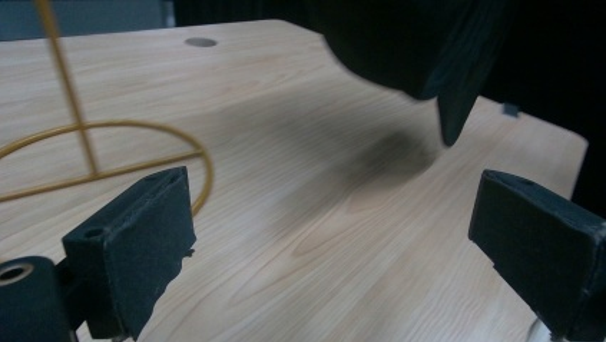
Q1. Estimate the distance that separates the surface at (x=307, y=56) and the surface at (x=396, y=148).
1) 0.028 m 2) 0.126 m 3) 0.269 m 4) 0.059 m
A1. 3

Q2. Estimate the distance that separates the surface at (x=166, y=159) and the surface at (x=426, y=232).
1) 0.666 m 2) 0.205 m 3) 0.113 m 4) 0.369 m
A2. 2

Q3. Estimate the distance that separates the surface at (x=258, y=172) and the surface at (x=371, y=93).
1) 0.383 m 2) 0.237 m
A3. 2

